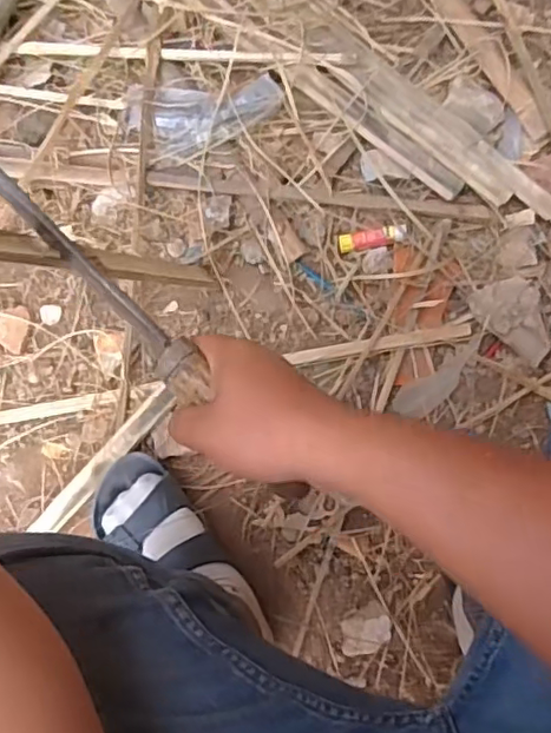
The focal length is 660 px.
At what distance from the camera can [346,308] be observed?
29.43 inches

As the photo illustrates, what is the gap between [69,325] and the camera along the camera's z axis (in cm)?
76.5

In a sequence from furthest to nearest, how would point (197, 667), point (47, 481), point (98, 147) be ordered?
point (98, 147) → point (47, 481) → point (197, 667)

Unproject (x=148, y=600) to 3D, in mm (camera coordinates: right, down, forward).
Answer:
(-68, 125, 337)

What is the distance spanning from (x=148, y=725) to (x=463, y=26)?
77.5 cm

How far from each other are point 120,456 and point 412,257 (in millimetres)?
385

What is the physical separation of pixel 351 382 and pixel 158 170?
327mm

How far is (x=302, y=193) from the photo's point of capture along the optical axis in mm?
758

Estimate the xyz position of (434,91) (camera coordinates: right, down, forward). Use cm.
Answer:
(17.5, -30.3, 77.0)

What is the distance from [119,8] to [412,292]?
457 millimetres

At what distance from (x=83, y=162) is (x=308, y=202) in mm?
267

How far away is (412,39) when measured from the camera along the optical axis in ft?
2.63

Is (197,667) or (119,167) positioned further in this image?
(119,167)

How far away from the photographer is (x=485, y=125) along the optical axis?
0.75 metres

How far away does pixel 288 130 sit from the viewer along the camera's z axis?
78.1 cm

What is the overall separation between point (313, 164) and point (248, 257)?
12.9 centimetres

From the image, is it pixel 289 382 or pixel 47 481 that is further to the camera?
pixel 47 481

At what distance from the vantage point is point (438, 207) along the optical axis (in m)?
0.74

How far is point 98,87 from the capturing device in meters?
0.78

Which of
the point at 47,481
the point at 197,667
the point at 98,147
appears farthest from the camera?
the point at 98,147

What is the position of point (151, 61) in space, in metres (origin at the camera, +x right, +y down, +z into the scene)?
(-0.141, -0.339, 0.766)

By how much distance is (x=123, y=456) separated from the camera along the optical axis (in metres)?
0.70
